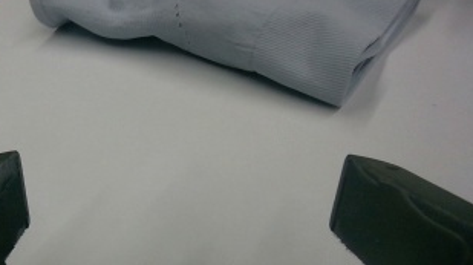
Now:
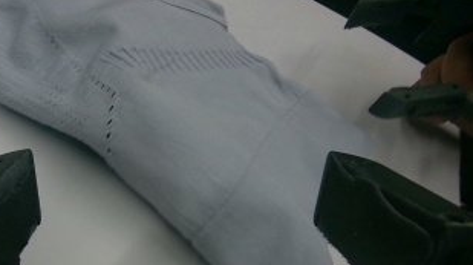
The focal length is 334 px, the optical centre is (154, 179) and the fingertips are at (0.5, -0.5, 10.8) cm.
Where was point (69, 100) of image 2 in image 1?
[149, 11]
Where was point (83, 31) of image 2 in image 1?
out of view
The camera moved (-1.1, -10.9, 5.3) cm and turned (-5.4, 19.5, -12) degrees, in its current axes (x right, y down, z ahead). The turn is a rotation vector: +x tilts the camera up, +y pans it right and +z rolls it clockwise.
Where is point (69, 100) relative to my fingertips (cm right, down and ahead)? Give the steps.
In image 1: (149, 11)
Lens distortion: small
With the camera's turn undone = (149, 11) rotated by (5.4, -19.5, 12) degrees = (71, -50)
Parallax in y = -50 - 100 = -150 px
Pixels from centre = -50 - 179 = -229 px
Depth = (focal length * move down - pixels from centre * move ahead) / parallax = (334 * (-10.9) - (-229) * 5.3) / (-150) = (-3640.6 - (-1213.7)) / (-150) = -2426.9 / (-150) = 16.2 cm
Right of the camera = (x - centre x) * depth / focal length = (69 - 154) * 16.2 / 334 = -4.1 cm
Down from the camera = (y - centre y) * depth / focal length = (100 - 179) * 16.2 / 334 = -3.8 cm
Offset = (right, down, depth) - fingertips = (-4.1, -3.8, 16.2) - (0.5, -0.5, 10.8) = (-4.6, -3.3, 5.4) cm
Between the fingers? no
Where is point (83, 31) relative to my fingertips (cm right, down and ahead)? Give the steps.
In image 1: out of view, so can't triangulate
Estimated depth ≈ 16.8 cm
Right of the camera = (x - centre x) * depth / focal length = (83 - 154) * 16.8 / 334 = -3.6 cm
Down from the camera = (y - centre y) * depth / focal length = (31 - 179) * 16.8 / 334 = -7.4 cm
Offset = (right, down, depth) - fingertips = (-3.6, -7.4, 16.8) - (0.5, -0.5, 10.8) = (-4.1, -6.9, 6.0) cm
Between the fingers? no
